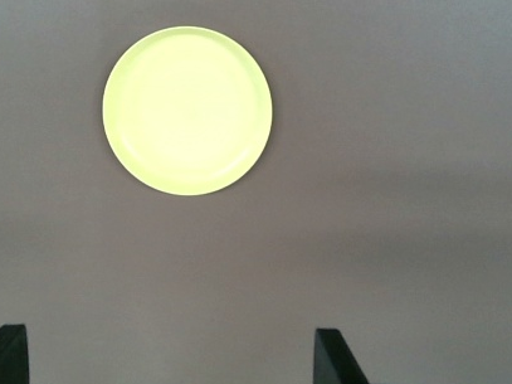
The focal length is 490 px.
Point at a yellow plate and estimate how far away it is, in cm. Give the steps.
Pixel: (186, 107)
Opposite edges: (103, 110), (271, 110)
Span in the image = 271 − 103 = 168 px
True span ≈ 18.5 cm
Distance = focal length × true span ÷ span in the image = 490 × 18.5 ÷ 168 = 54.0 cm
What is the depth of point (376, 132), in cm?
55.1
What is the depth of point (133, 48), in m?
0.524
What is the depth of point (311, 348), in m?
0.614
